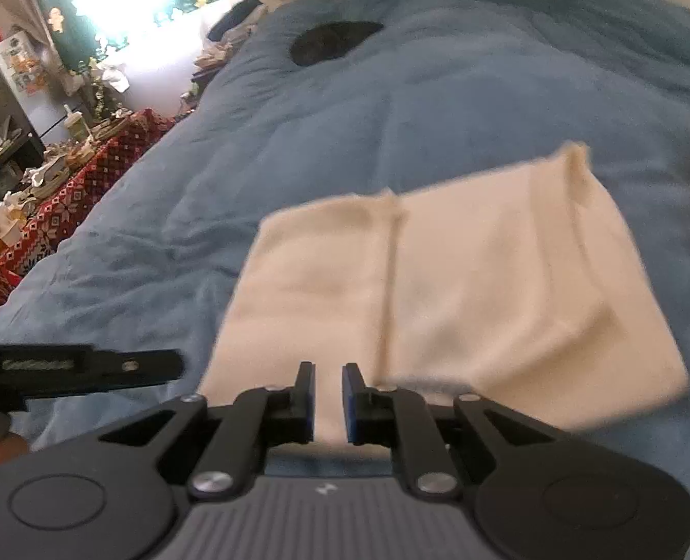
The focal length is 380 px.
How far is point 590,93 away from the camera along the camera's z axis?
31.6 centimetres

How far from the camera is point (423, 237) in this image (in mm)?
259

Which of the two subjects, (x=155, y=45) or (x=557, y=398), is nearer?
(x=557, y=398)

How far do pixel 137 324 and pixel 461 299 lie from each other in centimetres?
30.8

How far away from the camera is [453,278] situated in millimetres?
224

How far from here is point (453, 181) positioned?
31.0 cm

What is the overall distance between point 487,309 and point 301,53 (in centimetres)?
106.8

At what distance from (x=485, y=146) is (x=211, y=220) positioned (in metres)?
0.317

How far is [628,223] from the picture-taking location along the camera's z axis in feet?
0.654

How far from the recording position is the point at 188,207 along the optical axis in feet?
1.582

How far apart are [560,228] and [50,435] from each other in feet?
1.366

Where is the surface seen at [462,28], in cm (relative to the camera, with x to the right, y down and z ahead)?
(26.8, -55.7, 68.5)

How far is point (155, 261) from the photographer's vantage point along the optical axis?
418mm

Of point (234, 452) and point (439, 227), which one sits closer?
point (234, 452)

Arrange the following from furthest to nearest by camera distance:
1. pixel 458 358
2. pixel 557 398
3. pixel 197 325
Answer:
pixel 197 325 → pixel 458 358 → pixel 557 398

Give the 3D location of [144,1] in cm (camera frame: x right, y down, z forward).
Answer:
(-111.9, -159.1, 150.5)

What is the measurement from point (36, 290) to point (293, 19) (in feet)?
4.252

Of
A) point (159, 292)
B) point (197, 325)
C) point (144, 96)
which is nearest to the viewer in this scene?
point (197, 325)

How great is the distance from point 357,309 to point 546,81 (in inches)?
13.71

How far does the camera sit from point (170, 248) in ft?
1.409

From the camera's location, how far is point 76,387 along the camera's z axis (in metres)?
0.146

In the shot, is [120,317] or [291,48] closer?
[120,317]

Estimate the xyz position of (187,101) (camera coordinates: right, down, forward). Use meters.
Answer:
(-0.965, -1.112, 2.039)
